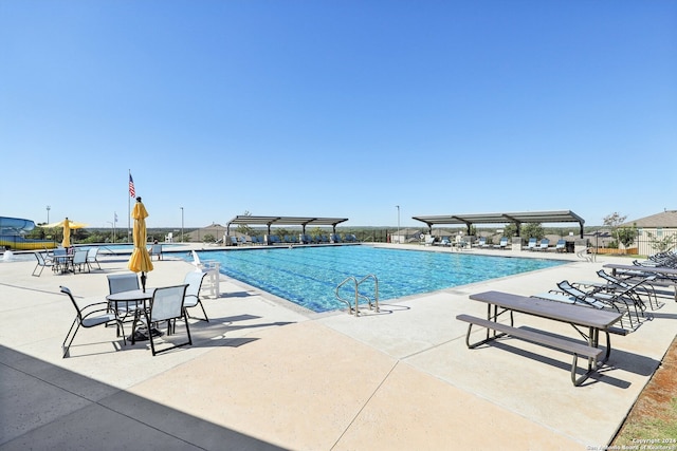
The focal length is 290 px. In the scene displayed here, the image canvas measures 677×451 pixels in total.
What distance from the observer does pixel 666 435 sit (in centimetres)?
203

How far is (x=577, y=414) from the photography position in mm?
2291

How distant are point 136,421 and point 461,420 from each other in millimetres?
2440

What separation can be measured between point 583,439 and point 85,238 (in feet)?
115

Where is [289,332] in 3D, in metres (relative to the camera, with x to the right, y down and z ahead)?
(-0.71, 1.55, 4.19)

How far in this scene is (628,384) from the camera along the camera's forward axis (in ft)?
9.07

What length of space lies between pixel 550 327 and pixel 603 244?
2675 cm

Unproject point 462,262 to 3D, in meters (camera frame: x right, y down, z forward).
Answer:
(6.52, 1.94, 15.19)

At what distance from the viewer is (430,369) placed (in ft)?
9.97

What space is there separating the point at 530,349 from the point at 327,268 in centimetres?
1019

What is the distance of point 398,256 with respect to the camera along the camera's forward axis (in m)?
18.4

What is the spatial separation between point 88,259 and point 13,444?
35.7 ft

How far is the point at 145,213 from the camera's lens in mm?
4660

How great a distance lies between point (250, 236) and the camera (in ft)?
89.1

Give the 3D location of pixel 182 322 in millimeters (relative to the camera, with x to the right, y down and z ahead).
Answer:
(-2583, 1611, 4793)

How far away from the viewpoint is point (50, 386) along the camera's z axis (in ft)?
8.85

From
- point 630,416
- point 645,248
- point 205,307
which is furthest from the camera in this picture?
point 645,248

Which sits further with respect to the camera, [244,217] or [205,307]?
[244,217]

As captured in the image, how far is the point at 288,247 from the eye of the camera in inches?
900

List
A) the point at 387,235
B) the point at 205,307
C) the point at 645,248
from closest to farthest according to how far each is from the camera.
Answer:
the point at 205,307 → the point at 645,248 → the point at 387,235

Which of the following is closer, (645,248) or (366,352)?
(366,352)

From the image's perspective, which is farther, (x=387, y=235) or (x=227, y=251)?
(x=387, y=235)

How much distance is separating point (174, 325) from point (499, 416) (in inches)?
165
